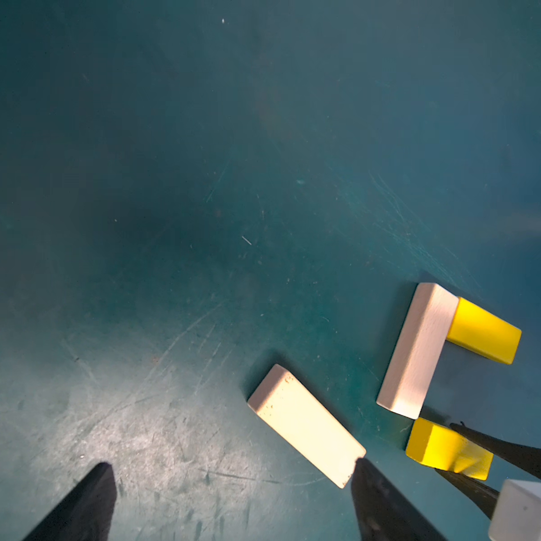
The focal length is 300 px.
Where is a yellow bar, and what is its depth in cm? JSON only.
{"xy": [479, 331], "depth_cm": 22.8}
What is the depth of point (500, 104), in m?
0.229
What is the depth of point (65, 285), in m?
0.135
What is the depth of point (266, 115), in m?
0.161
